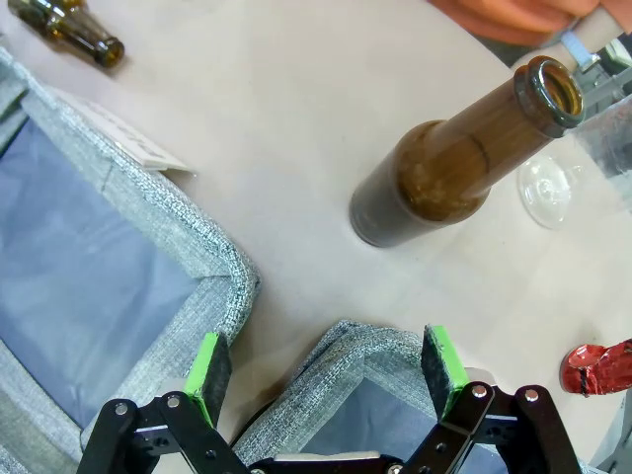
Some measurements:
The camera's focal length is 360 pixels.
Estimate depth: the red can near <597, 368>. (Unit: m)
Answer: Looks like 0.243 metres.
Distance of the spot at <72, 224> from the lens? (Unit: m)
Answer: That's 0.230 metres.
Depth of the Can basket near <351, 346> from the viewer? (Unit: m)
Answer: About 0.178 metres from the camera.
The standing brown bottle near <445, 168> is how far from the Can basket near <351, 346>? (Unit: m)
Answer: 0.100 metres
